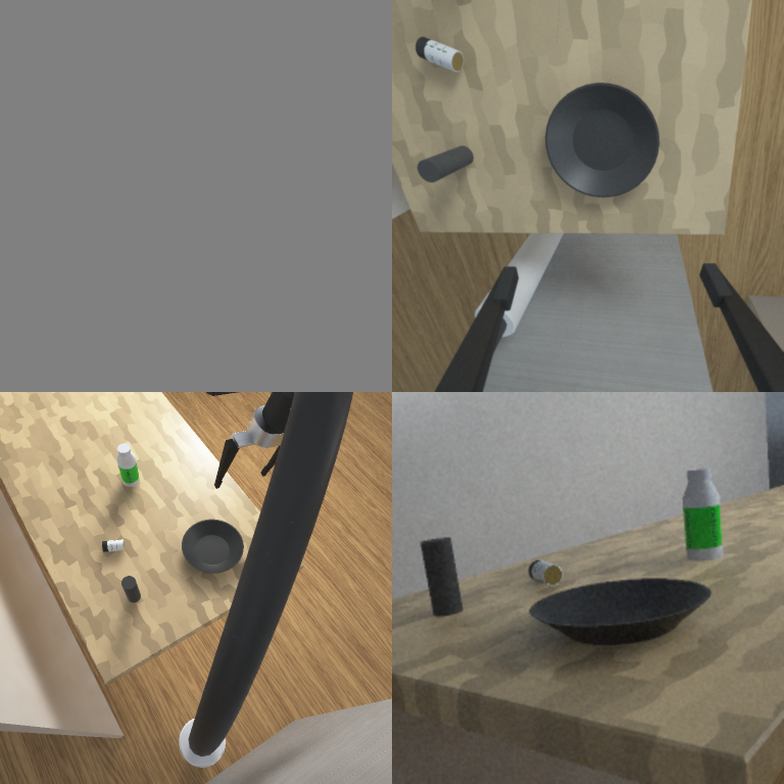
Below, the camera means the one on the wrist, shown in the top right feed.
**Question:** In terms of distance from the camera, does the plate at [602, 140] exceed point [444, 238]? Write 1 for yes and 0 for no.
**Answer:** 0

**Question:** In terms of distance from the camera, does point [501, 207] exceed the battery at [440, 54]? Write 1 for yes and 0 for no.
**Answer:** 1

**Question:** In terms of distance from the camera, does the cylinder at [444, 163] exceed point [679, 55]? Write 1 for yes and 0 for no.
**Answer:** 1

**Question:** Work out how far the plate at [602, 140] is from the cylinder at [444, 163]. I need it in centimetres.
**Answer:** I get 21.4 cm.

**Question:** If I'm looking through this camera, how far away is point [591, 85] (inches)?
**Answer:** It's roughly 12.2 in from the lens.

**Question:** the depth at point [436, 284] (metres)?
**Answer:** The camera is 2.011 m from point [436, 284].

